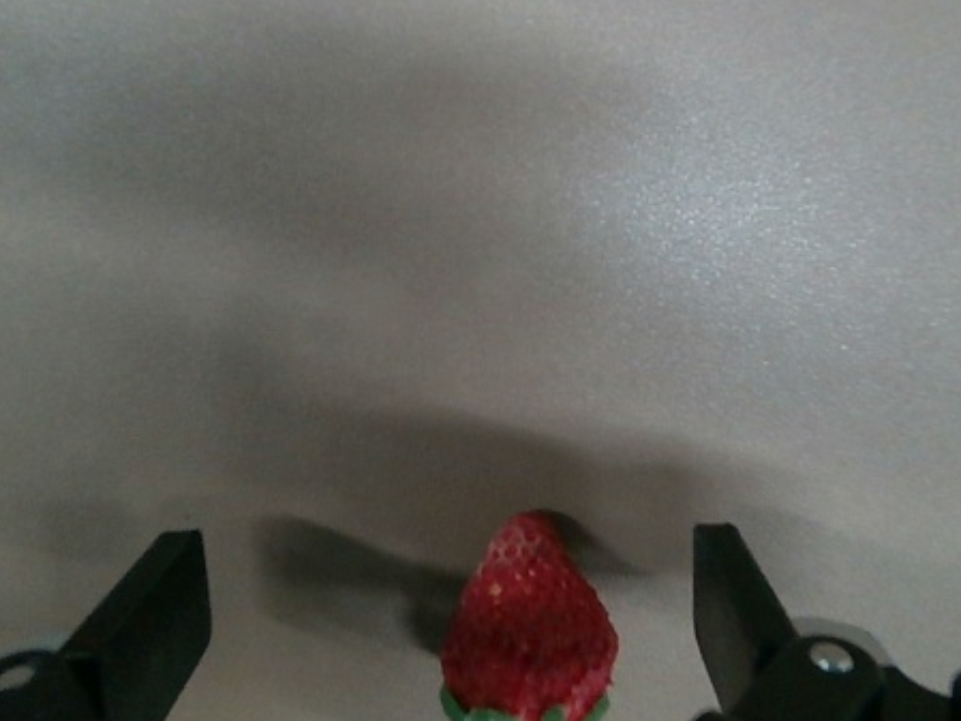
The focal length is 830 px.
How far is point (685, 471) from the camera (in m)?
0.159
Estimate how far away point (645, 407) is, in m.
0.158
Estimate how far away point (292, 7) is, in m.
0.148
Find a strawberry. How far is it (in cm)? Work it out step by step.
Location: (529, 655)
Opposite edges: (460, 606), (614, 651)
Size in the image = √((614 − 460)² + (651 − 606)²) = 160 px
Real size ≈ 2.8 cm
Distance = focal length × real size ÷ size in the image = 830 × 2.8 ÷ 160 = 14.5 cm
